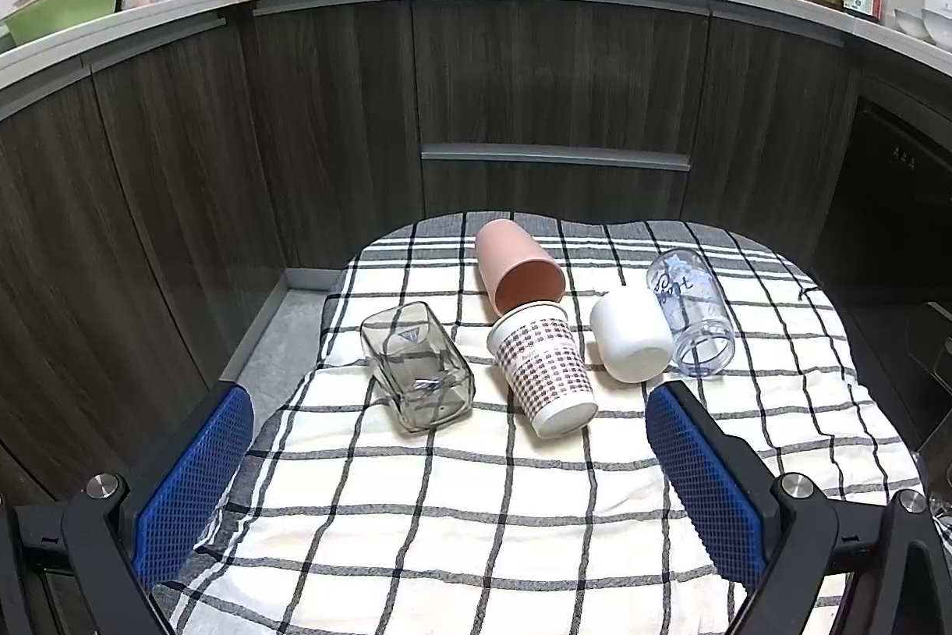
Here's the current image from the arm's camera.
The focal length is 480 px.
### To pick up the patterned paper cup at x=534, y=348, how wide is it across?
5.9 centimeters

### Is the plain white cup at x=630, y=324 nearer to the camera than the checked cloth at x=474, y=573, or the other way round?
the checked cloth

